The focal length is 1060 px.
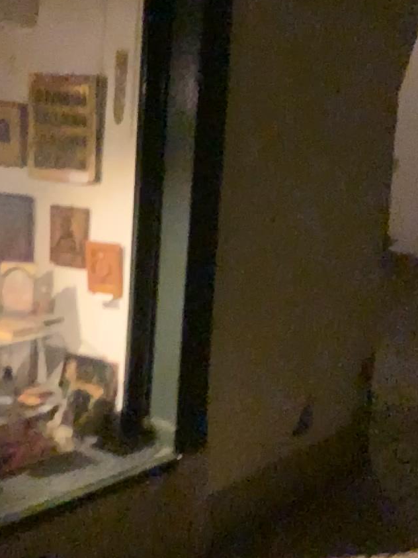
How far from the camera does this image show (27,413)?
3.58 meters

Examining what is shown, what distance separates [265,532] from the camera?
13.1ft

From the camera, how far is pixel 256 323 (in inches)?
153

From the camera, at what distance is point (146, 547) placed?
3453 mm

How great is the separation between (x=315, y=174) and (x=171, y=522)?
1426 mm

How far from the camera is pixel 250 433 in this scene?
13.0 feet

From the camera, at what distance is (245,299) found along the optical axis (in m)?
3.79

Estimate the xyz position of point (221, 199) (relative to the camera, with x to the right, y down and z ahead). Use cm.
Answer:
(4, -27, 359)

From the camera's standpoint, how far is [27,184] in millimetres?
3705

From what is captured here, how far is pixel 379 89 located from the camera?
171 inches

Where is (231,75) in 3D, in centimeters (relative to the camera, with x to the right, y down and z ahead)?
(7, -68, 352)

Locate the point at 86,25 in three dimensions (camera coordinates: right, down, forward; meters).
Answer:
(-0.41, -0.85, 3.54)

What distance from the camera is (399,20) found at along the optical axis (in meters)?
4.34
